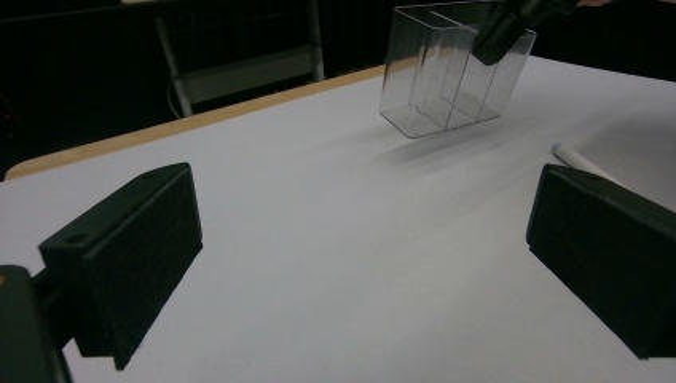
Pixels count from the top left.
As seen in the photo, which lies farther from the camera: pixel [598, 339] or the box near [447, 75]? the box near [447, 75]
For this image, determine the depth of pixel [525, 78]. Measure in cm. 53.4 cm
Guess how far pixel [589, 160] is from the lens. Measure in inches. 13.4 in
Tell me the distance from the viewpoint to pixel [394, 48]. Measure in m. 0.309 m
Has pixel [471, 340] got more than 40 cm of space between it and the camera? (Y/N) N
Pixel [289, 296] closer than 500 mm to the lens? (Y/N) Y
